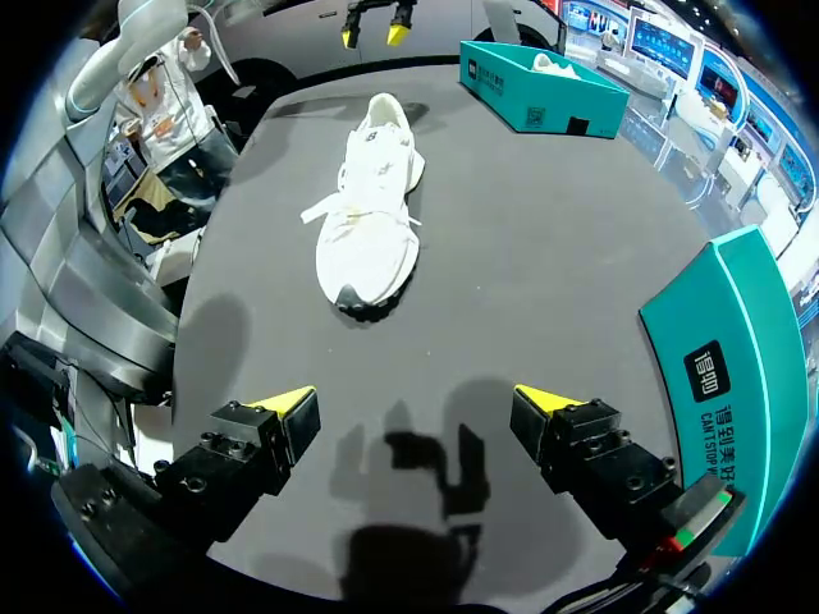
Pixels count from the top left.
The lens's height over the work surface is 24.9 centimeters.
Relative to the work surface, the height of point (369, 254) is 5.9 centimeters.
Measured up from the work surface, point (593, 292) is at 0.0 centimeters.
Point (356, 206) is 7.3 centimeters above the work surface.
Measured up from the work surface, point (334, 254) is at 5.9 centimeters.
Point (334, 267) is 5.5 centimeters above the work surface.
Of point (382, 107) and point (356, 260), point (382, 107) is higher.
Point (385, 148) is 9.2 centimeters above the work surface.
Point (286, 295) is 0.0 centimeters above the work surface.
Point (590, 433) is 16.8 centimeters above the work surface.
